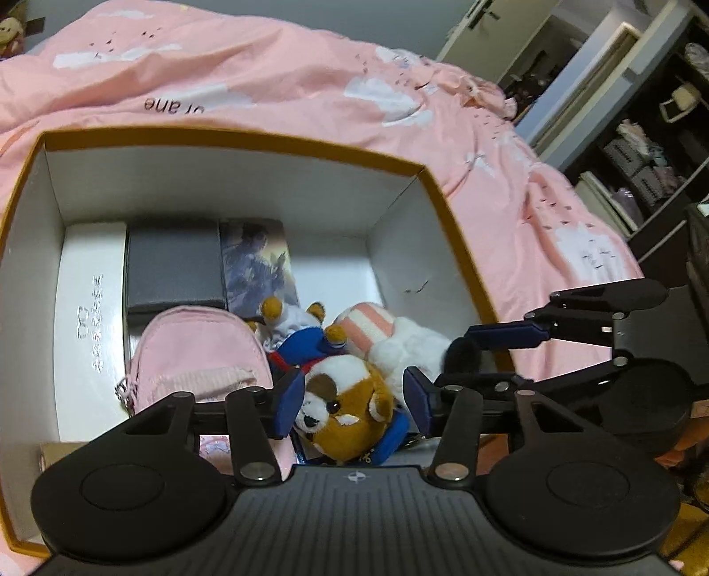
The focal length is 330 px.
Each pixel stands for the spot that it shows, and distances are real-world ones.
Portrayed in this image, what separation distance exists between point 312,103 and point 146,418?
17.02 inches

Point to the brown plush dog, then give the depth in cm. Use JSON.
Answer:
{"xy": [345, 398], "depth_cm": 18.7}

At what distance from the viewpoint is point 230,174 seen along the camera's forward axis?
0.207 m

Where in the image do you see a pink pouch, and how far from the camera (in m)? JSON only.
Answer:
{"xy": [199, 349], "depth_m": 0.172}

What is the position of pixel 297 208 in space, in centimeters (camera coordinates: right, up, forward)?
(-5.0, 7.4, 26.9)

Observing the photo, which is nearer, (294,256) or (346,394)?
(346,394)

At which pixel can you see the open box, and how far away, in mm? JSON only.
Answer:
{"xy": [239, 135], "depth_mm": 181}

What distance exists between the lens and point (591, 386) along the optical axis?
11.9cm

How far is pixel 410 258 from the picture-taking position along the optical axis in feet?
0.949

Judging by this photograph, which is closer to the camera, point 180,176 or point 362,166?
point 180,176

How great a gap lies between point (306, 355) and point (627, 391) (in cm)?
18.2

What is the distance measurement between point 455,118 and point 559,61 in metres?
4.576

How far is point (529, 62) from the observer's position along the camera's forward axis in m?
3.335

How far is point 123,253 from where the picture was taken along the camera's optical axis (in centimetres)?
19.0

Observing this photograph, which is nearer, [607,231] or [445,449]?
[445,449]

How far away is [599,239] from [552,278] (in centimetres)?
22.7

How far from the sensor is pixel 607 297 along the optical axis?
0.161 metres

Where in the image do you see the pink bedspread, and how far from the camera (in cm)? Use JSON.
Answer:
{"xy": [265, 79], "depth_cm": 37.7}

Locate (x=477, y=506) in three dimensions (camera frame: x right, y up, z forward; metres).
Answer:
(0.022, -0.039, 0.049)

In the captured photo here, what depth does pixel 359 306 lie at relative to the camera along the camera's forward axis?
0.847 feet

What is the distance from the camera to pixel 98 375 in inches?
5.95
